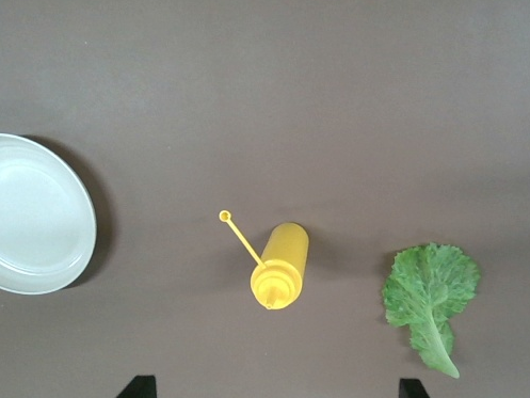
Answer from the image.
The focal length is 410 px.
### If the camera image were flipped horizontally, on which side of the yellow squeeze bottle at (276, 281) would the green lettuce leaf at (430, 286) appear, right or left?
left

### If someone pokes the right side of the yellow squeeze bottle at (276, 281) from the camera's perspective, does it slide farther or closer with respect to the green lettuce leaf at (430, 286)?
farther

